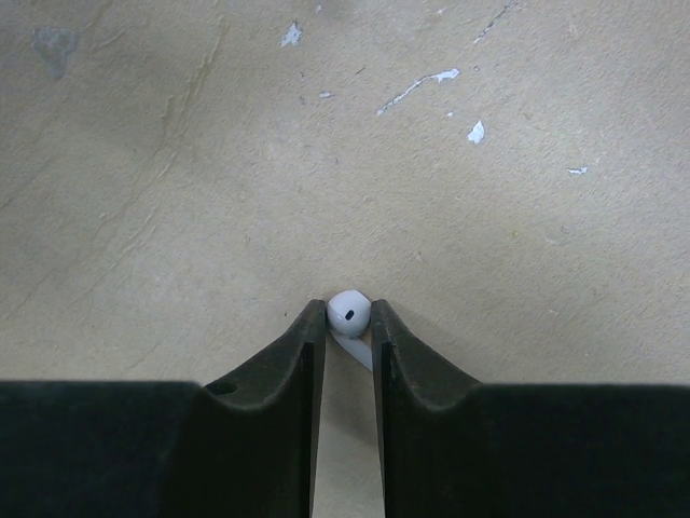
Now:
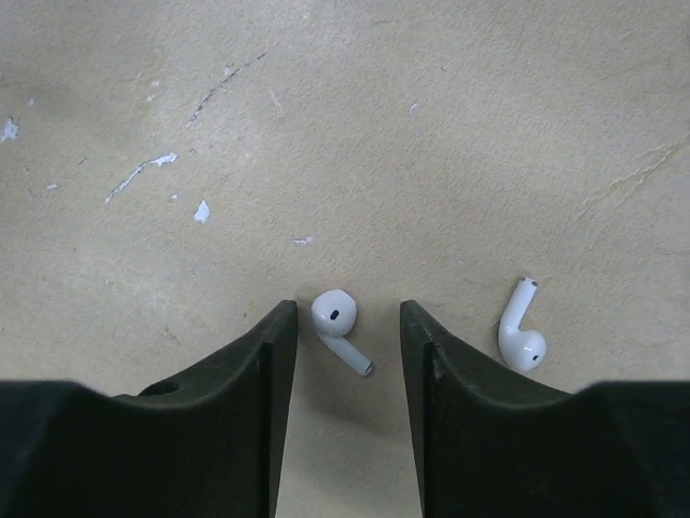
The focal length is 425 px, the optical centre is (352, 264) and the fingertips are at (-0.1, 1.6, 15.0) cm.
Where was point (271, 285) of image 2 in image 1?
[537, 215]
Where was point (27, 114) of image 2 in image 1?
[312, 20]
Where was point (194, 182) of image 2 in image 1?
[473, 101]
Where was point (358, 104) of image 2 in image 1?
[658, 30]
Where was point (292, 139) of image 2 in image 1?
[583, 63]
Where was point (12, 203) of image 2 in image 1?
[281, 109]
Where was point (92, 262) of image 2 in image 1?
[352, 176]
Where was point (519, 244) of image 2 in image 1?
out of view
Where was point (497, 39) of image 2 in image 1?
out of view
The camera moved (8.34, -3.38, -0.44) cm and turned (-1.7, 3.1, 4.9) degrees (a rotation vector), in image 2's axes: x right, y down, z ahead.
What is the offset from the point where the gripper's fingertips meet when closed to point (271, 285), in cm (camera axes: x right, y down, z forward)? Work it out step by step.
In image 1: (537, 215)
Lens distortion: small
Corrected for the turn = (537, 215) rotated by (1.7, -3.1, -4.9) degrees = (506, 189)
Disparity in x = 506 - 271 = 235 px
Pixels from centre = 506 - 352 = 154 px
Depth = (focal length * move right - pixels from centre * move ahead) / disparity = (425 * 8.34 - 154 * (-0.44)) / 235 = (3544.5 - (-67.76)) / 235 = 3612.26 / 235 = 15.4 cm
Right of the camera = (x - centre x) * depth / focal length = (271 - 352) * 15.4 / 425 = -2.9 cm
Down from the camera = (y - centre y) * depth / focal length = (285 - 264) * 15.4 / 425 = 0.8 cm
From the fingertips = (right, down, depth) - fingertips = (-2.9, 0.8, 15.4) - (-0.1, 1.6, 15.0) = (-2.8, -0.8, 0.4) cm
If I closed now, would that point be between the fingertips? maybe
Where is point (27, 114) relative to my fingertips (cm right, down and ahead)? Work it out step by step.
In image 1: (312, 20)
Lens distortion: small
Corrected for the turn = (312, 20) rotated by (1.7, -3.1, -4.9) degrees = (266, 6)
Disparity in x = 266 - 27 = 239 px
Pixels from centre = 266 - 352 = -86 px
Depth = (focal length * move right - pixels from centre * move ahead) / disparity = (425 * 8.34 - (-86) * (-0.44)) / 239 = (3544.5 - 37.84) / 239 = 3506.66 / 239 = 14.7 cm
Right of the camera = (x - centre x) * depth / focal length = (27 - 352) * 14.7 / 425 = -11.2 cm
Down from the camera = (y - centre y) * depth / focal length = (114 - 264) * 14.7 / 425 = -5.2 cm
From the fingertips = (right, down, depth) - fingertips = (-11.2, -5.2, 14.7) - (-0.1, 1.6, 15.0) = (-11.1, -6.8, -0.3) cm
If I closed now, would that point be between the fingertips? no
